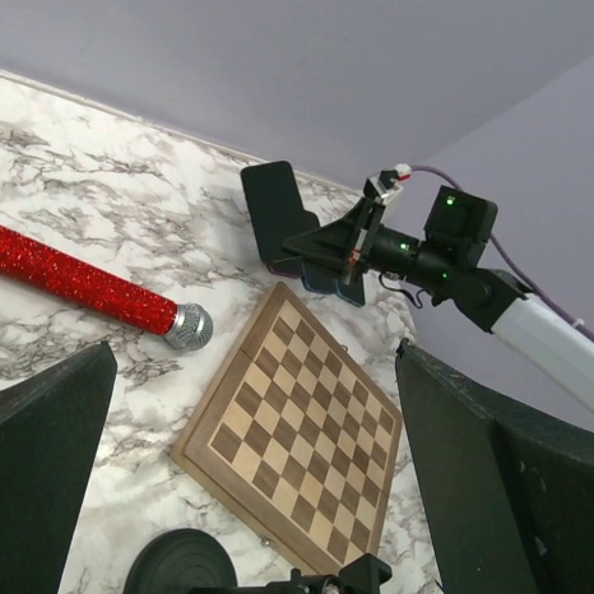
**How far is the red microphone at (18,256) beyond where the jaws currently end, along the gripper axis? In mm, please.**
213 mm

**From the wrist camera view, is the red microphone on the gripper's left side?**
Yes

